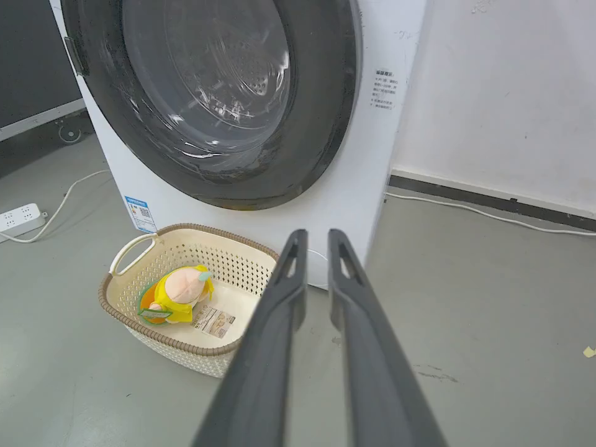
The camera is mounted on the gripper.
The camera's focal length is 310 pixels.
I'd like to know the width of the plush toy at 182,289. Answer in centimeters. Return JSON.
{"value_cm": 9.8}
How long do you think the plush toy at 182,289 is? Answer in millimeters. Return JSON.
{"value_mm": 144}
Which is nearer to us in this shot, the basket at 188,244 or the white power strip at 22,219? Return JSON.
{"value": "basket"}
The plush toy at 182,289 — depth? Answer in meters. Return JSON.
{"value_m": 0.551}
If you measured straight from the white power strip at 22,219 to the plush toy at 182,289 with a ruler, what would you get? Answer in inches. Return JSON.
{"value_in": 26.5}
